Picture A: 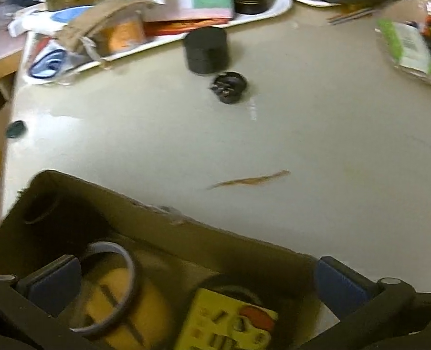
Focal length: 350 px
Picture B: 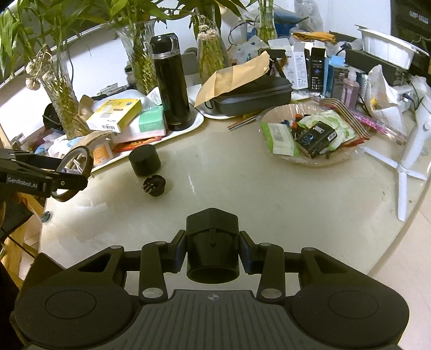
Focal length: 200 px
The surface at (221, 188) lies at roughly 339 millimetres from the camera.
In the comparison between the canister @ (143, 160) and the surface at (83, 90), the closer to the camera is the canister @ (143, 160).
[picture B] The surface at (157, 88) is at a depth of 456 millimetres.
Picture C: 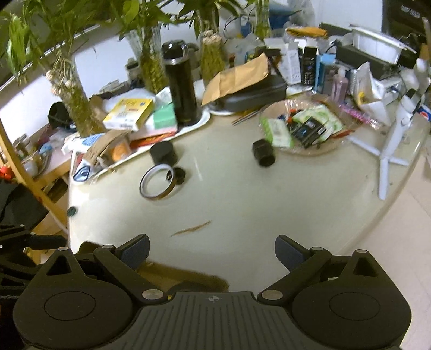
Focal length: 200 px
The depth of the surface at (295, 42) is 555 millimetres.
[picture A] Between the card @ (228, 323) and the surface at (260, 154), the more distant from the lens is the surface at (260, 154).
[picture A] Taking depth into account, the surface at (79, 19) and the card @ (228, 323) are 425 millimetres apart.
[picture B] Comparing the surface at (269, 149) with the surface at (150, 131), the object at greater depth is the surface at (150, 131).
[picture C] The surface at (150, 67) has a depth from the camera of 526 millimetres.
